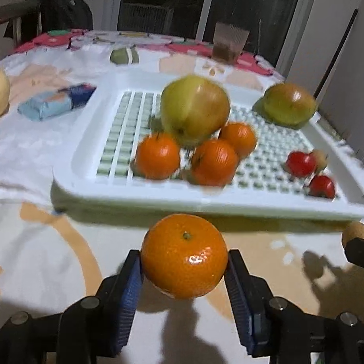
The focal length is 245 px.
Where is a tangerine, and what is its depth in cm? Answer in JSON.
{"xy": [185, 263], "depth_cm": 9.7}
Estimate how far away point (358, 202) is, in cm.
22.4
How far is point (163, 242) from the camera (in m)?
0.10
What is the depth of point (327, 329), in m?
0.06
